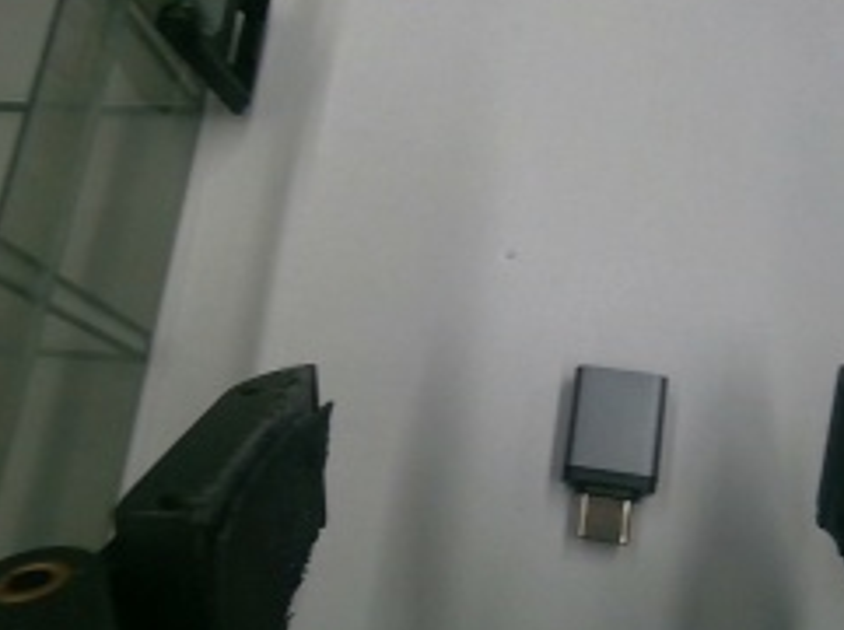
the small grey plug adapter @ column 614, row 449 real width (inches): 0.5
length of the small grey plug adapter @ column 614, row 449 (inches): 1.0
the small grey plug adapter @ column 614, row 449 camera distance (inches): 4.6
